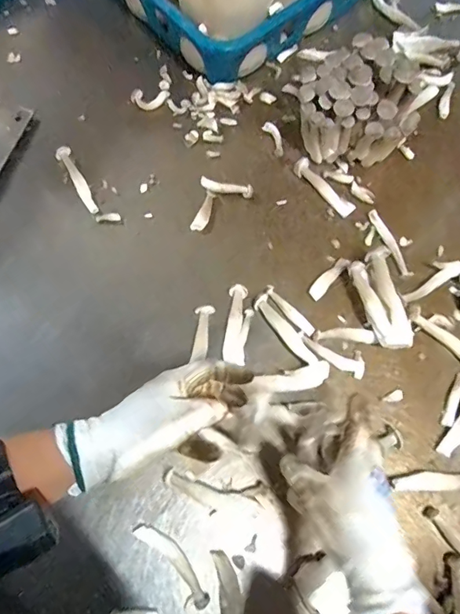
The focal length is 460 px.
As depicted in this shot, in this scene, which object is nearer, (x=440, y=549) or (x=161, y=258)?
(x=440, y=549)

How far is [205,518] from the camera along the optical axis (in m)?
0.48

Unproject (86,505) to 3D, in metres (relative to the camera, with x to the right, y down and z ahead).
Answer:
(-0.147, 0.202, 0.469)

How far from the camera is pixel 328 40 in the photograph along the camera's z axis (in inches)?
29.77

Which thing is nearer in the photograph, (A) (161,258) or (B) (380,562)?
(B) (380,562)

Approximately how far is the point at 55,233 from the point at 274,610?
495 mm

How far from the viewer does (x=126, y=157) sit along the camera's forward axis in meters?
0.64

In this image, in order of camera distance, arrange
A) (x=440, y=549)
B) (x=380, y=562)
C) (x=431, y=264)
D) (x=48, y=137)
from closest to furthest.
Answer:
(x=380, y=562), (x=440, y=549), (x=431, y=264), (x=48, y=137)

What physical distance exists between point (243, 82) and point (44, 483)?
23.76 inches

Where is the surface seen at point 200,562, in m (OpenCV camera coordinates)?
(-0.030, 0.258, 0.464)

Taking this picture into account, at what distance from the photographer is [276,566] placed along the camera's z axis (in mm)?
464

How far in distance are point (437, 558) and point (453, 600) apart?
0.128 feet

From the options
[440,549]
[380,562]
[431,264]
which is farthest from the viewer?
[431,264]

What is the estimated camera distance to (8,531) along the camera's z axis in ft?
1.02

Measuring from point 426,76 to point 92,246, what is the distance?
557 mm

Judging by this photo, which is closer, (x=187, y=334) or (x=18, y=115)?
(x=187, y=334)

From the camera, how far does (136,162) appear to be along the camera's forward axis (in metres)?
0.64

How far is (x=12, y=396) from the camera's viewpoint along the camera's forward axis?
520 millimetres

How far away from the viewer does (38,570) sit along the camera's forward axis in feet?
1.45

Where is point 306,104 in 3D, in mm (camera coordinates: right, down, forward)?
(95, -254, 576)

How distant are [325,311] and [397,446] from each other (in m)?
0.17

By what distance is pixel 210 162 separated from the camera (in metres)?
0.64

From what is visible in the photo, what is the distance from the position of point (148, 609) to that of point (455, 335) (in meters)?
0.45
